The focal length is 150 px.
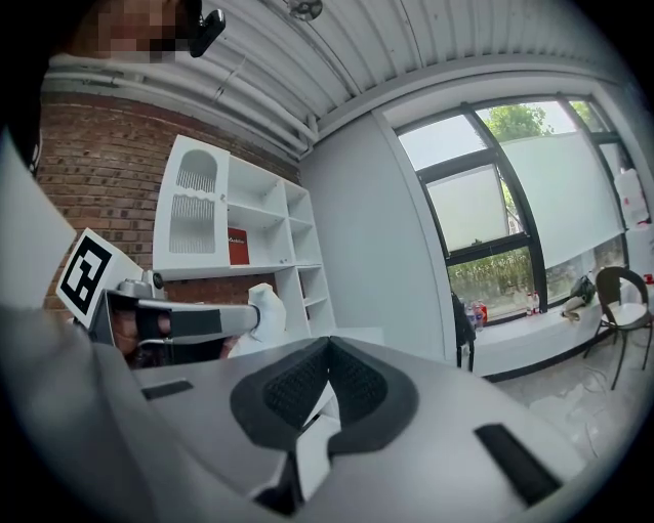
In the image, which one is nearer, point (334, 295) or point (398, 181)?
point (398, 181)

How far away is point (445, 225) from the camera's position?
1.243 m

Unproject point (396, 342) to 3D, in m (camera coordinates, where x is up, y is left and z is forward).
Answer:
(-0.696, -0.590, 1.173)

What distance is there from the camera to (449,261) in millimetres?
1183

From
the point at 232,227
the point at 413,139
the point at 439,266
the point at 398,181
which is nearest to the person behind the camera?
the point at 232,227

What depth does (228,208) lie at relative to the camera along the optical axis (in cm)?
71.2

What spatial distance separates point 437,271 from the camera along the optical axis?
1.019 meters

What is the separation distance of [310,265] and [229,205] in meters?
0.634

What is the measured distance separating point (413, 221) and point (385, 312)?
786mm

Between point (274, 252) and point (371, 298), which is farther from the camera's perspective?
point (371, 298)

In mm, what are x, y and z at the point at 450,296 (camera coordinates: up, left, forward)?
(-263, -924, 962)

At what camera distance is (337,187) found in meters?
1.471

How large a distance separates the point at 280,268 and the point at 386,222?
919mm

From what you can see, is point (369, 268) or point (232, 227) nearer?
point (232, 227)

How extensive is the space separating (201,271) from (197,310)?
64.0cm

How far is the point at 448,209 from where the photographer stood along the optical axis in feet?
4.015

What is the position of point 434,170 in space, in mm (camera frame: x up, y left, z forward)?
(909, -1061, 1219)

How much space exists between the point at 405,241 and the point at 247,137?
5.860 feet

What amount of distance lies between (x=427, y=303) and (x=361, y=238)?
2.530 ft

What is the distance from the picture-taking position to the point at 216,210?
0.603 m

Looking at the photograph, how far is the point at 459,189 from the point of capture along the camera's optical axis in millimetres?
1148

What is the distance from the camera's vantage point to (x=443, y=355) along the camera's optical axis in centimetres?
95.9

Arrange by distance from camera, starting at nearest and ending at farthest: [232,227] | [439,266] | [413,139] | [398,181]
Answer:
1. [232,227]
2. [439,266]
3. [398,181]
4. [413,139]
